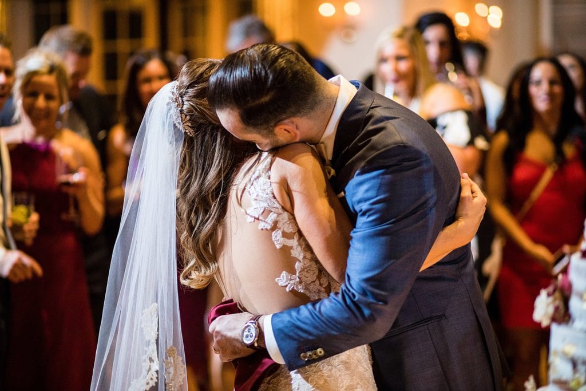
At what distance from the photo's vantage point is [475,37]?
263 inches

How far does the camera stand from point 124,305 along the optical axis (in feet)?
7.06

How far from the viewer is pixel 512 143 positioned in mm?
3885

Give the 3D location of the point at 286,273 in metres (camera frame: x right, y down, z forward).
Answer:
(-0.02, 0.21, 1.81)

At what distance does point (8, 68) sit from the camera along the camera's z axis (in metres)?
3.22

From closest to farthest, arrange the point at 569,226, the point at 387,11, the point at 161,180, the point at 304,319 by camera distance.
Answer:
1. the point at 304,319
2. the point at 161,180
3. the point at 569,226
4. the point at 387,11

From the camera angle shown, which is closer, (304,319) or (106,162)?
(304,319)

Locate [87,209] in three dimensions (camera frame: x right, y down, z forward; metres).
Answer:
(-1.05, 0.07, 3.46)

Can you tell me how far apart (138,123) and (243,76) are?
8.89 ft

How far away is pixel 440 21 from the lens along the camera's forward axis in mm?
4035

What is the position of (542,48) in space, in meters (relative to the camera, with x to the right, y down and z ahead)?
(2.91, -1.71, 7.86)

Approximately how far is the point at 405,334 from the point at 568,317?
0.53 metres

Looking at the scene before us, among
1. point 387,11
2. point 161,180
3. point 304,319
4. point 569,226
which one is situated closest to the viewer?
point 304,319

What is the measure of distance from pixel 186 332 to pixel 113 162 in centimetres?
118

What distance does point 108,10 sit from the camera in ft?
27.2

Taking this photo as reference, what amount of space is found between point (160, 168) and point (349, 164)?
662 mm

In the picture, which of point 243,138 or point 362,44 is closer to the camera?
point 243,138

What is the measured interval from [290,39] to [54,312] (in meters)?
4.67

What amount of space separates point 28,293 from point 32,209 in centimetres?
40

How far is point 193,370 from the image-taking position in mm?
4047

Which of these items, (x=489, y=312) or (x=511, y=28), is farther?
(x=511, y=28)

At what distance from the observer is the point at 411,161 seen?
1.64 meters

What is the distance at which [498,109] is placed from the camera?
572 cm
